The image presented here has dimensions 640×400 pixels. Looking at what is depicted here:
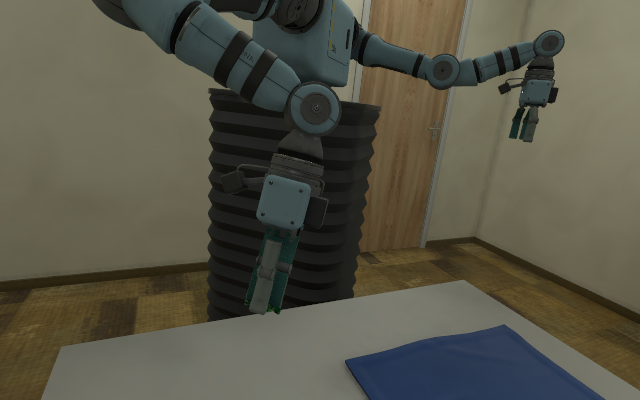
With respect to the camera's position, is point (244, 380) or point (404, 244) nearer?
point (244, 380)

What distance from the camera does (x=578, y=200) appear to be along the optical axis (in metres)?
2.396

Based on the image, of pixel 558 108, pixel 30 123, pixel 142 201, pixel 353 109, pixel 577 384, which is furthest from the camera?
pixel 558 108

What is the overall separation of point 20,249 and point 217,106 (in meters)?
1.715

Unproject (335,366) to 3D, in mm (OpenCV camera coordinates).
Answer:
(22, 236, 480)

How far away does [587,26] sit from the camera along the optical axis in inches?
91.36

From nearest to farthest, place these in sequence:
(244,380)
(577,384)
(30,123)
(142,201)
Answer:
(244,380), (577,384), (30,123), (142,201)

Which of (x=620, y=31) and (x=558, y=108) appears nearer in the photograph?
(x=620, y=31)

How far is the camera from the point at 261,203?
372 mm

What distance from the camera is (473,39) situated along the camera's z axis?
2556 mm

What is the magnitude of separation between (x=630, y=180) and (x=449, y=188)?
3.751 feet

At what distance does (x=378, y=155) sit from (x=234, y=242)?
184.4cm

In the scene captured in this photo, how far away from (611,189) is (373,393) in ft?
8.482

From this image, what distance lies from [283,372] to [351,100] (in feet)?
6.755

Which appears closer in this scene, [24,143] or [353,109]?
[353,109]

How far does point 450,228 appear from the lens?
304.5cm

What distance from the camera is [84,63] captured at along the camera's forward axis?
1651 millimetres

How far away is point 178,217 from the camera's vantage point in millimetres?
2042

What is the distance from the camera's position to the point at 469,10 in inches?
96.51

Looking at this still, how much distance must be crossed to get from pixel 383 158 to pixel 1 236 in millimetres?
2300

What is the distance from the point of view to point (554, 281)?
8.349ft

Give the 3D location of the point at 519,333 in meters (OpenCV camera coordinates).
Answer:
(0.354, 0.237, 0.600)

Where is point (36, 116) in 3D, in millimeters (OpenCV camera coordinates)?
(-1371, -404, 1634)
